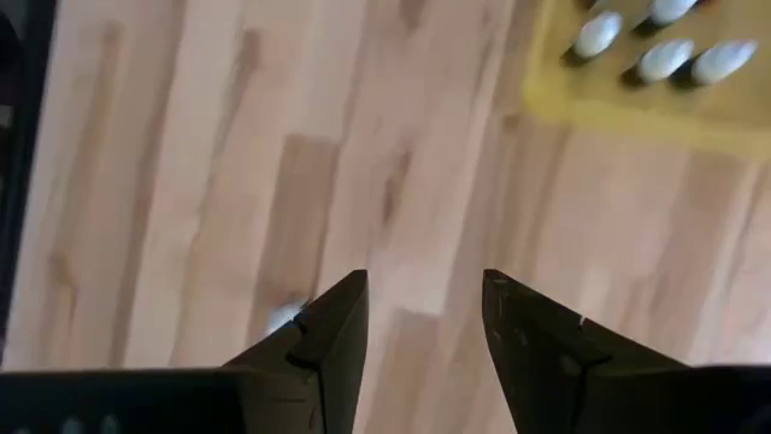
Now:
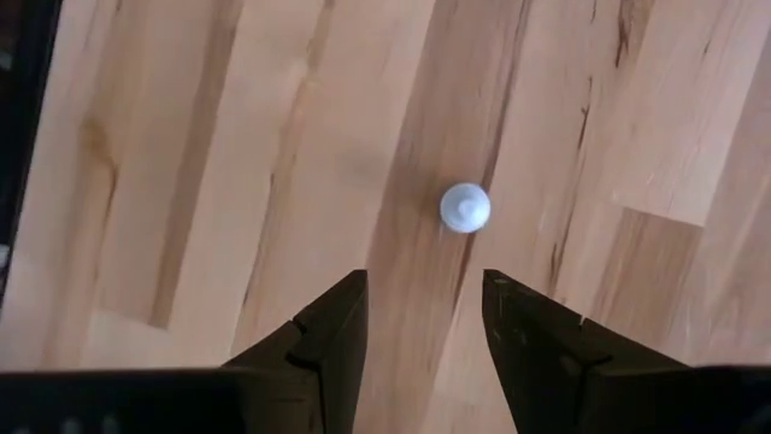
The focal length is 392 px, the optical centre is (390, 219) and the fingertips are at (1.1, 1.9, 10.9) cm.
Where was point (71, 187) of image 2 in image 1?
[44, 301]
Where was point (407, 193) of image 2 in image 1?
[268, 296]
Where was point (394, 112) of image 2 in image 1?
[256, 248]
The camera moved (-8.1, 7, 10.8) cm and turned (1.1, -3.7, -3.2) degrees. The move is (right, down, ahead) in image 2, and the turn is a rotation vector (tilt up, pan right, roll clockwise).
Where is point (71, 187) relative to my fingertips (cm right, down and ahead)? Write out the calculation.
Same point in image 1: (44, 301)
Lens distortion: small
With the camera's turn undone = (44, 301) rotated by (-1.1, 3.7, 3.2) degrees = (82, 287)
Shift in y = 287 - 187 = 100 px
Pixels from centre = 287 - 219 = 68 px
Depth = (focal length · move down - pixels from centre · move ahead) / shift = (392 · 7 - 68 · 10.8) / 100 = (2744 - 734.4) / 100 = 2009.6 / 100 = 20.1 cm
Right of the camera ≈ -16.6 cm
Down from the camera ≈ -1.7 cm
From the fingertips = (right, down, depth) - fingertips = (-16.6, -1.7, 20.1) - (1.1, 1.9, 10.9) = (-17.7, -3.6, 9.2) cm
Between the fingers? no
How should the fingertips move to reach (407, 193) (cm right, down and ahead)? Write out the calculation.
Same point in image 1: (268, 296)
Lens distortion: small
With the camera's turn undone = (268, 296) rotated by (-1.1, 3.7, 3.2) degrees = (291, 296)
Shift in x = 291 - 407 = -116 px
Pixels from centre = 291 - 390 = -99 px
Depth = (focal length · move right - pixels from centre · move ahead) / shift = (392 · (-8.1) - (-99) · 10.8) / (-116) = (-3175.2 - (-1069.2)) / (-116) = -2106 / (-116) = 18.2 cm
Right of the camera = (x - centre x) · depth / focal length = (407 - 390) · 18.2 / 392 = 0.8 cm
Down from the camera = (y - centre y) · depth / focal length = (193 - 219) · 18.2 / 392 = -1.2 cm
From the fingertips = (right, down, depth) - fingertips = (0.8, -1.2, 18.2) - (1.1, 1.9, 10.9) = (-0.3, -3.1, 7.3) cm
Between the fingers? no
